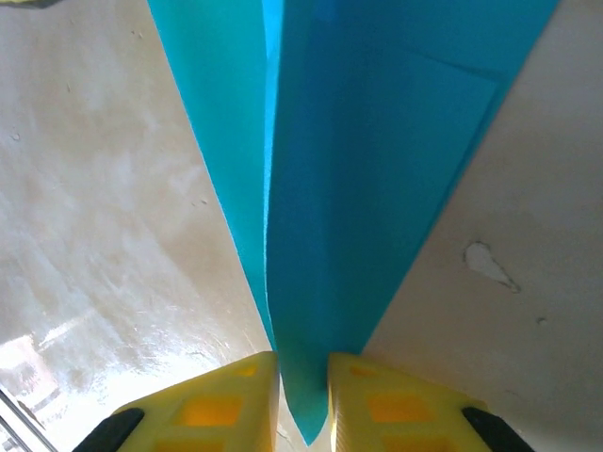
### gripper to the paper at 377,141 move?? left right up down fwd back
right: 15 mm, up: 56 mm and forward: 6 mm

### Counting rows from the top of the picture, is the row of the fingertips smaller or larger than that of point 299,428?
smaller

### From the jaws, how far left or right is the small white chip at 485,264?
right: 35 mm

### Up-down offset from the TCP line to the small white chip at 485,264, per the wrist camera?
up: 36 mm

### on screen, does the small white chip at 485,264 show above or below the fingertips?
above

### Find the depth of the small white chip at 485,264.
71 mm

